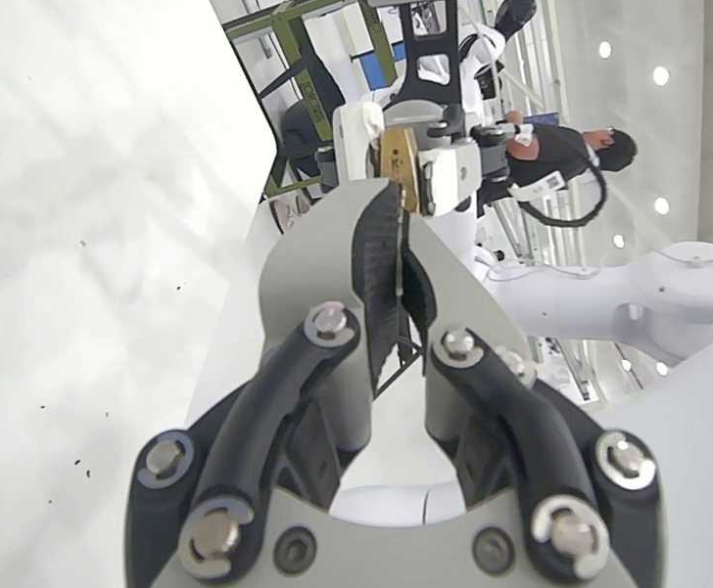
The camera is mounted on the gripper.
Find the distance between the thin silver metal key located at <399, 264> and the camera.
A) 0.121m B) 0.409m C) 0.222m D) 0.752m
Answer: A
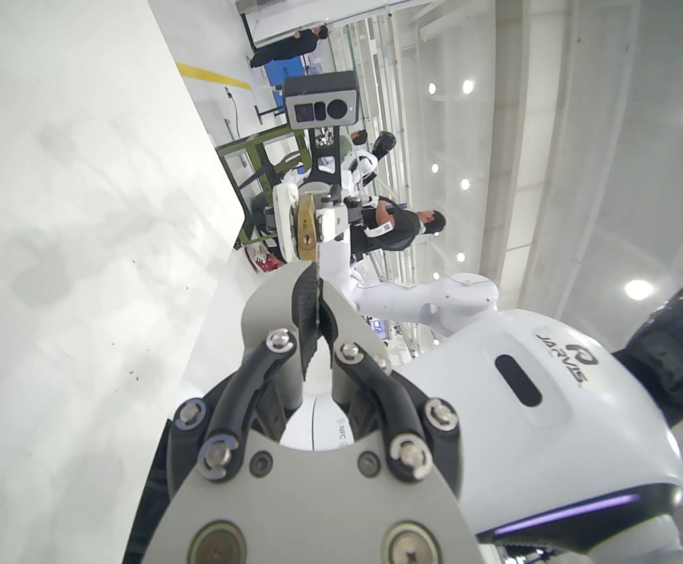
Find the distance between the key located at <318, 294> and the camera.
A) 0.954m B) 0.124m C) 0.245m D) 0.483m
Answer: B
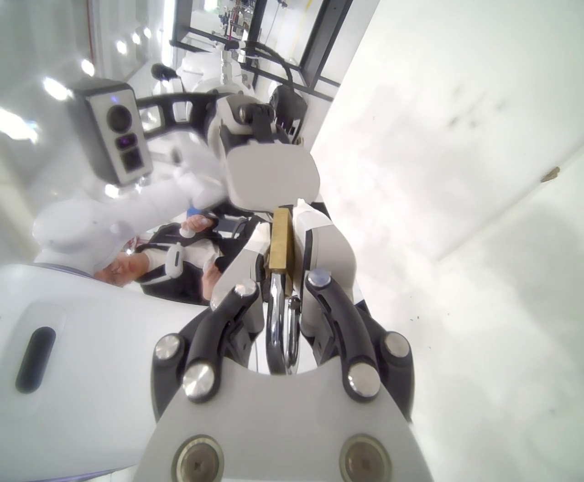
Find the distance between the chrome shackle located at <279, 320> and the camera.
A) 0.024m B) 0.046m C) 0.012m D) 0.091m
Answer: D
